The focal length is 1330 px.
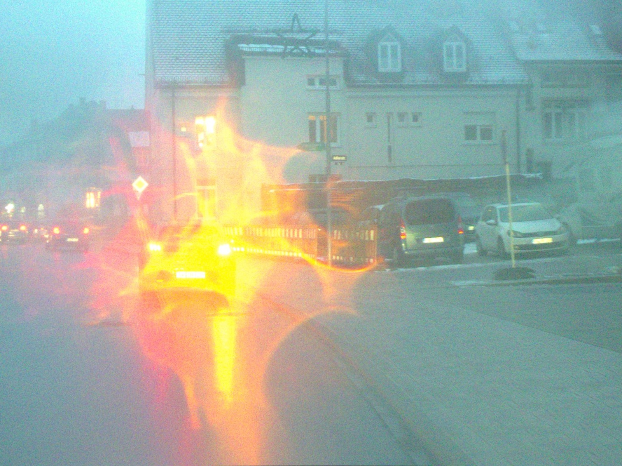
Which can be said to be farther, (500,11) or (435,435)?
(500,11)

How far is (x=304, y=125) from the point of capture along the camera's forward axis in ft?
183

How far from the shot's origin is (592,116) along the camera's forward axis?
59682 millimetres

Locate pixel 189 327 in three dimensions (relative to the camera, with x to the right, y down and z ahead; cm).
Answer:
(-211, 163, 2326)

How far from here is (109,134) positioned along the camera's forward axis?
64.7 m

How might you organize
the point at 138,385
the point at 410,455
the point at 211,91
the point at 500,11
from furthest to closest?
the point at 500,11
the point at 211,91
the point at 138,385
the point at 410,455

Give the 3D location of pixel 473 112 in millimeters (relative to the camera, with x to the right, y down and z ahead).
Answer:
(6997, -5152, 57217)

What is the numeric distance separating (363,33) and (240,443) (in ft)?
166

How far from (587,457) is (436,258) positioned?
2579 centimetres

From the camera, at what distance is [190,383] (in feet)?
75.9

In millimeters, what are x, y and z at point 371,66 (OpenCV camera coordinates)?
(2597, -7059, 56899)

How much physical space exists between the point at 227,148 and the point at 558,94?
15.3 metres

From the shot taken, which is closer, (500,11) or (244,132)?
(244,132)

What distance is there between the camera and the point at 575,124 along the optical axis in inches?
2353

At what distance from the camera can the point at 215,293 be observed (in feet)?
76.4

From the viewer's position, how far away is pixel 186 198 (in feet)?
214

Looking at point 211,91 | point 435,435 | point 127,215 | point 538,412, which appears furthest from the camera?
point 127,215

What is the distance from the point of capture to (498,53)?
5852 centimetres

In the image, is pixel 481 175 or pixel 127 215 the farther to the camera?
pixel 127 215

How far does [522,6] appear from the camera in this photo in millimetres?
61901

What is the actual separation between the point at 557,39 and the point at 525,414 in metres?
52.1

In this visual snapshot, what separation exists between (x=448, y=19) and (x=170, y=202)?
16256 mm

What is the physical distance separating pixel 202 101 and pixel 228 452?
4747cm
